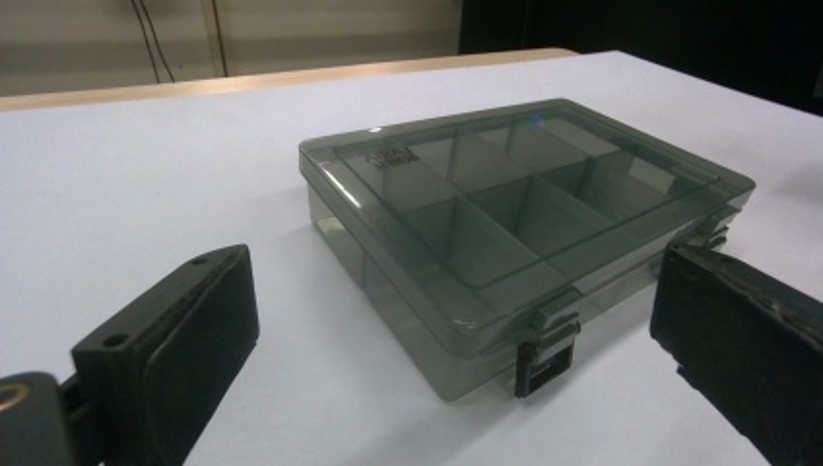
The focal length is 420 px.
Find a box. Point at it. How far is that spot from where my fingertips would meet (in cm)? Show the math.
Where the fingertips would meet: at (447, 261), depth: about 11.4 cm
Box: at (521, 214), depth: about 21.3 cm
Ahead = object depth - fingertip depth = 21.3 - 11.4 = 9.9 cm
Right of the fingertips: about 4.6 cm
Down from the fingertips: about -1.7 cm
Distance = sqrt(ahead^2 + right^2 + down^2) = sqrt(9.9^2 + 4.6^2 + (-1.7)^2) = 11.0 cm
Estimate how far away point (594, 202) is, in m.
0.232
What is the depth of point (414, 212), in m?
0.174
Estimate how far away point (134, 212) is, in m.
0.222
